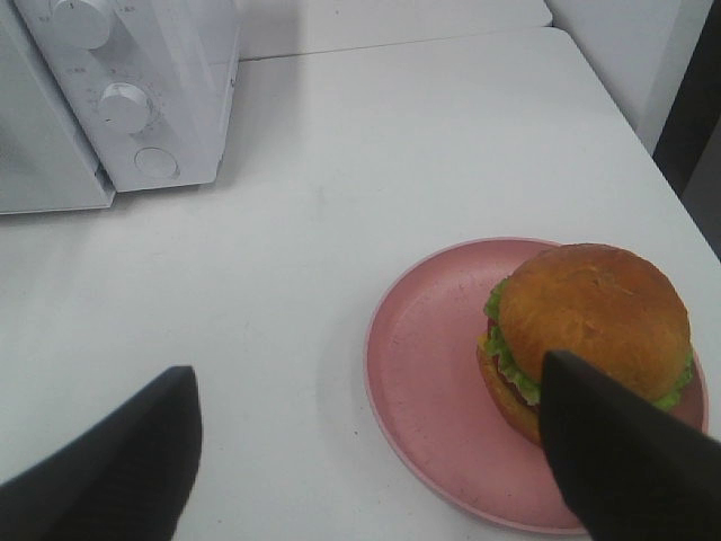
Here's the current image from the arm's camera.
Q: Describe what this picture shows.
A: A burger with lettuce sits on a round pink plate on a white surface, with a light grey panel with round knobs at the upper left and two dark, blurry gripper fingers at the bottom.
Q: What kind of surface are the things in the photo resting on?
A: A plain white surface
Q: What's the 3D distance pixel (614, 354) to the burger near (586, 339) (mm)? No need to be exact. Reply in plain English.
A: I'd say 13 mm.
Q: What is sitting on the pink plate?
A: A burger
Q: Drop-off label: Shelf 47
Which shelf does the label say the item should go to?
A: Shelf 47
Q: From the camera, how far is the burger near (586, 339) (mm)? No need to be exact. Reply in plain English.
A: About 262 mm from the camera.
